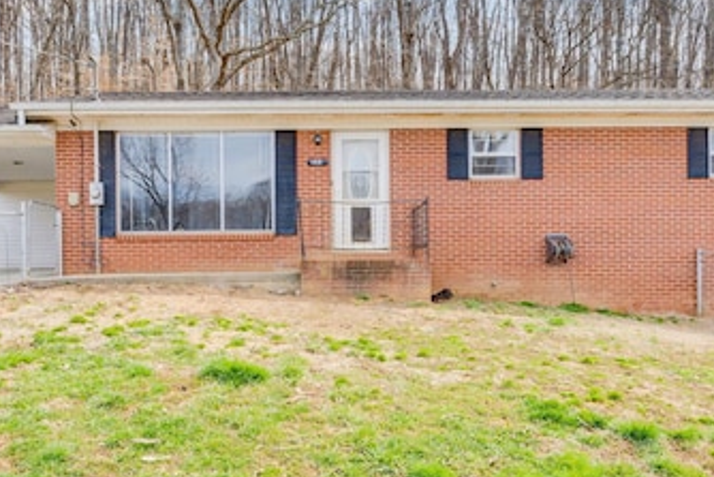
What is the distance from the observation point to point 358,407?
3649mm

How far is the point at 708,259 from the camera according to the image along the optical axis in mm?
9695

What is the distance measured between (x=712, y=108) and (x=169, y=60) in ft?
55.4

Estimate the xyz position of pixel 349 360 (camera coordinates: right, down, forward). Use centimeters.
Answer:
(-7, 101, 467)

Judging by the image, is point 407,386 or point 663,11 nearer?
point 407,386

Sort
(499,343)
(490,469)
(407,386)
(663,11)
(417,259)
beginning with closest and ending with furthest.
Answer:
(490,469) < (407,386) < (499,343) < (417,259) < (663,11)

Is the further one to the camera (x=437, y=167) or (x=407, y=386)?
(x=437, y=167)

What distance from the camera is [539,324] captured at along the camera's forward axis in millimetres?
6853

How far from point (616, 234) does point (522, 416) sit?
6.87m

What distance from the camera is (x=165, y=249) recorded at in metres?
9.15

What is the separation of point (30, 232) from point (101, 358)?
350 inches

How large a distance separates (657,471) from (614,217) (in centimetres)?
725

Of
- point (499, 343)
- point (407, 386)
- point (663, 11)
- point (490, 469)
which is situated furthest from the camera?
point (663, 11)

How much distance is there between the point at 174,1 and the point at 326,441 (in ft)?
64.0

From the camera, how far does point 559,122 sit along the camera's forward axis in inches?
381

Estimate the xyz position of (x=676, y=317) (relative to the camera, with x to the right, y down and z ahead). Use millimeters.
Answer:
(4948, 1270, 9321)

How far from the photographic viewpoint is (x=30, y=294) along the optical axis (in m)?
7.25

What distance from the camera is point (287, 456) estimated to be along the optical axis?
9.75ft

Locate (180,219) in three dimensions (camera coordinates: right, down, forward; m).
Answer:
(-2.87, -0.29, 9.25)

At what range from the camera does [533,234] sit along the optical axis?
961 centimetres

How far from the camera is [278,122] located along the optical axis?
932cm

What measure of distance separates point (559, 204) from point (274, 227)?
4.60 meters

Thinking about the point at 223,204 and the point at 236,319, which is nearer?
the point at 236,319
